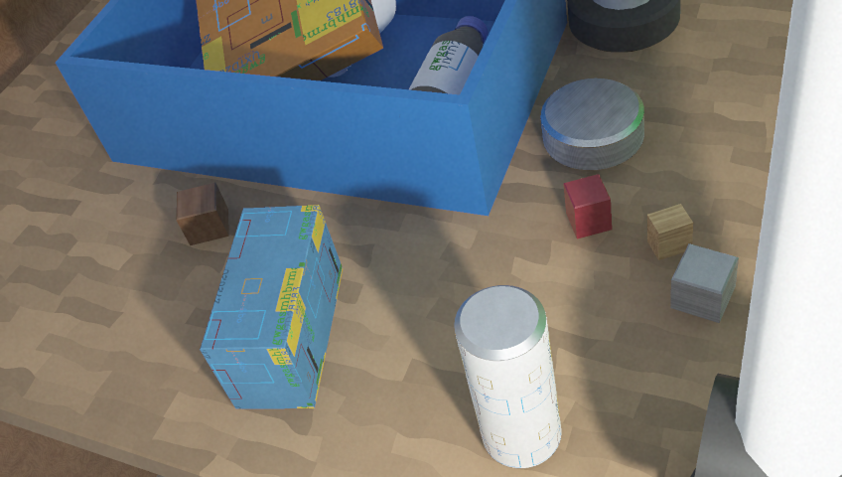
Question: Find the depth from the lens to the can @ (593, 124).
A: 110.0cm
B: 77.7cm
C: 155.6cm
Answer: B

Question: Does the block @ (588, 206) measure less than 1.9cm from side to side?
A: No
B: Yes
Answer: A

